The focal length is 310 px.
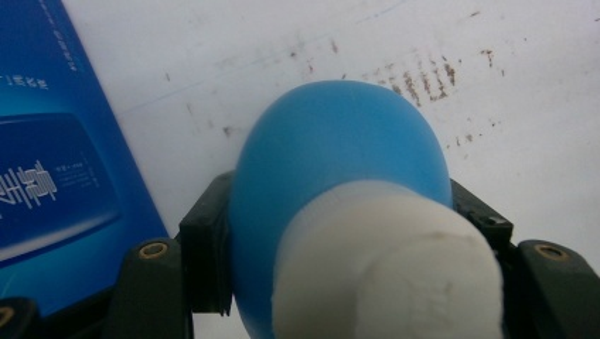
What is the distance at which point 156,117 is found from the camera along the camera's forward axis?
0.231 metres

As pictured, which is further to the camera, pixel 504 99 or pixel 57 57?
pixel 504 99

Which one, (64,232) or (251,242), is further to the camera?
(64,232)

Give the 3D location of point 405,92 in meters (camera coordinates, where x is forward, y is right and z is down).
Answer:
(0.242, 0.083, -0.061)

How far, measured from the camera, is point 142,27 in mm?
220

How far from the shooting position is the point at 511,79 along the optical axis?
0.247m

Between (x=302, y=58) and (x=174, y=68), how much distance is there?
95 mm

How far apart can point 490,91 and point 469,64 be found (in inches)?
1.13

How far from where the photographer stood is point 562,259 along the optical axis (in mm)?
68

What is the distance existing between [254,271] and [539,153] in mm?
285

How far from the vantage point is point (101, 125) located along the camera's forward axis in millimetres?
204

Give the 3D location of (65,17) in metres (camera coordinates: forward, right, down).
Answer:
(0.209, -0.161, -0.105)

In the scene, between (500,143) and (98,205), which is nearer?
(98,205)

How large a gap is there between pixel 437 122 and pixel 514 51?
0.082 m

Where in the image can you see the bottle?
[333, 157]

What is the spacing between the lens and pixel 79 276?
0.474 ft

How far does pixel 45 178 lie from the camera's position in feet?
0.470

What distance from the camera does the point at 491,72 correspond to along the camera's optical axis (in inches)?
9.64
